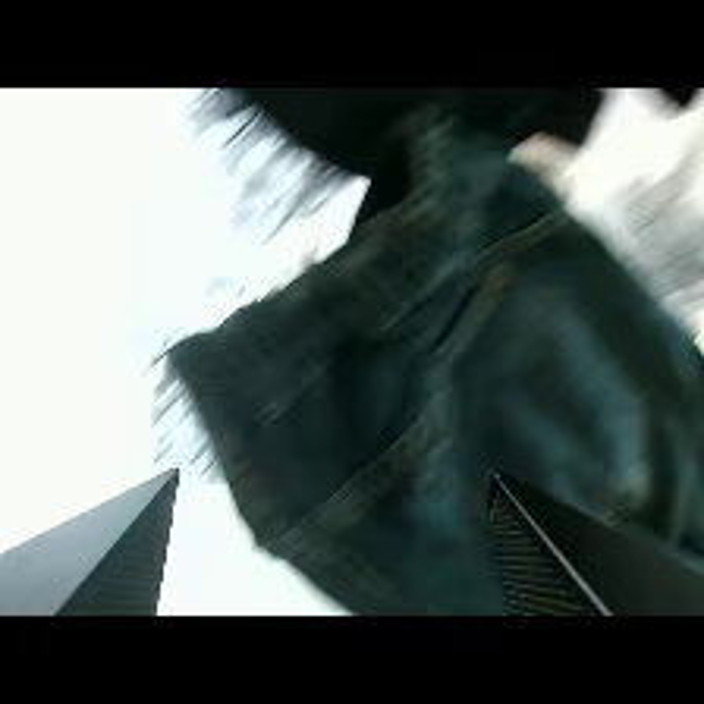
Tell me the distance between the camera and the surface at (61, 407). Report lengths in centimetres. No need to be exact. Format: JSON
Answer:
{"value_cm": 33}
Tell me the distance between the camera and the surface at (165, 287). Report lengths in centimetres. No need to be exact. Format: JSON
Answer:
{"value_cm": 34}
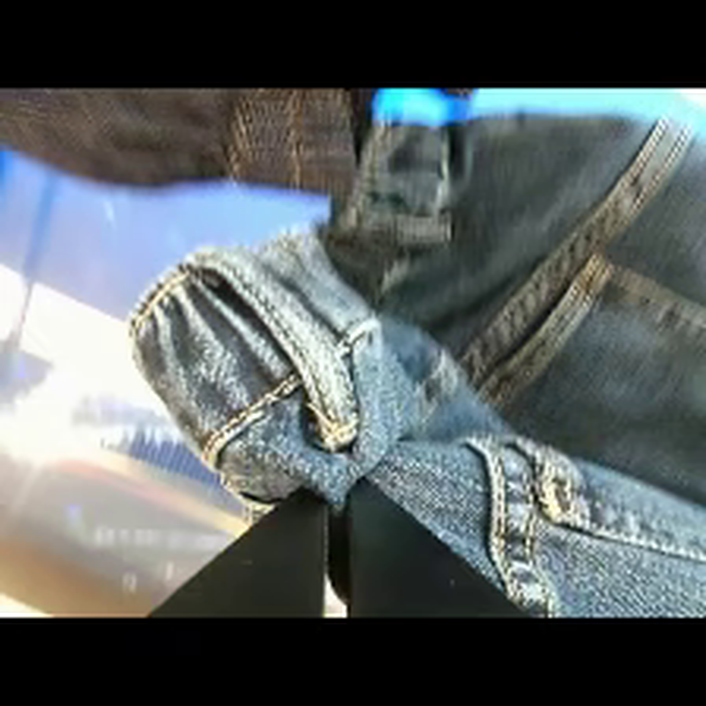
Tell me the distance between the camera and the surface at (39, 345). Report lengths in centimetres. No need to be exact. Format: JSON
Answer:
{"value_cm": 39}
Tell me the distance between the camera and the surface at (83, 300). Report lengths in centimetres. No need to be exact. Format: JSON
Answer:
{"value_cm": 38}
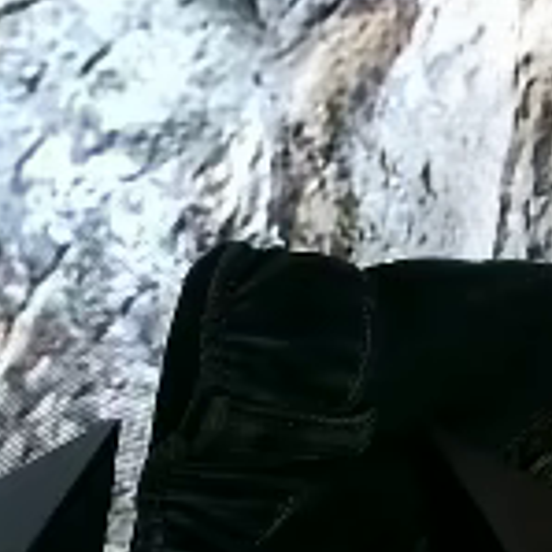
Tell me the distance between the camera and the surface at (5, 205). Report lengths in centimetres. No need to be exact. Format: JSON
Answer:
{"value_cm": 23}
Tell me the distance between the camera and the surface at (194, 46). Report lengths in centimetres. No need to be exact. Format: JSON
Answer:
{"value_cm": 23}
